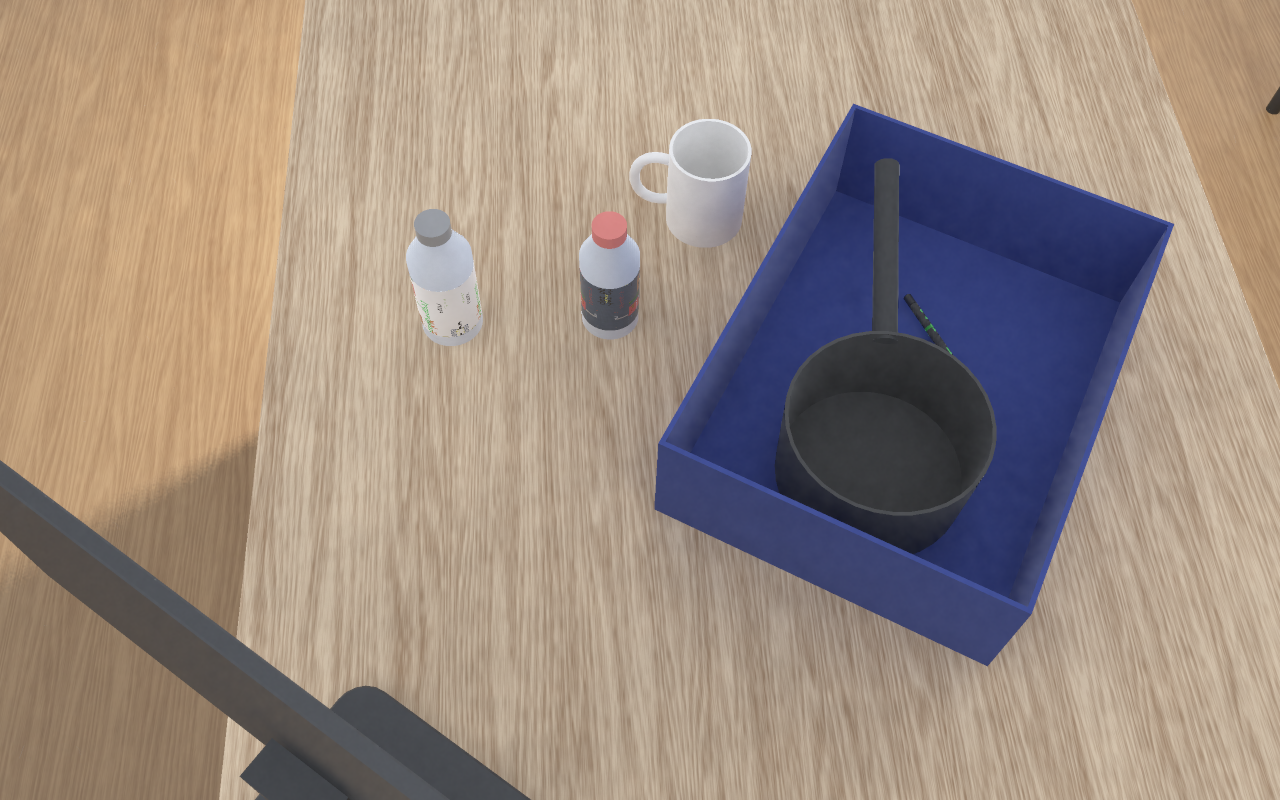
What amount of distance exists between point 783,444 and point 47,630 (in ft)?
4.80

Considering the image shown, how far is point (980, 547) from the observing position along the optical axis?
1023 millimetres

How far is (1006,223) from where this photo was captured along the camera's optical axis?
1.14 m

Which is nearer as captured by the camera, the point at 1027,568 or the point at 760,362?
the point at 1027,568

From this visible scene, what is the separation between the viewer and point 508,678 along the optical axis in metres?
0.96

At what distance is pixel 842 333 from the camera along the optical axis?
1.13m

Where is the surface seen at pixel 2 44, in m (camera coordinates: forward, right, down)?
(2.583, -1.358, -0.757)

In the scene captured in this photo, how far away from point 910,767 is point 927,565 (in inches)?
6.60

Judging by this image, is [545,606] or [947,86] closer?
[545,606]

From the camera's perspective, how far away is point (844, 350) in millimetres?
1028

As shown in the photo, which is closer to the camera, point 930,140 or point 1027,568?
point 1027,568

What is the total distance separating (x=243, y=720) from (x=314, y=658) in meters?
0.24

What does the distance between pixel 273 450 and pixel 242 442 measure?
1114mm

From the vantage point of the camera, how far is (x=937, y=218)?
1.18 m

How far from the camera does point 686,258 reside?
1174 millimetres

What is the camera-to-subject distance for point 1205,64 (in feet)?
8.56

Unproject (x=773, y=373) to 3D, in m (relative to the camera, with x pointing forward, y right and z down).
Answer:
(1.106, 0.122, -0.024)
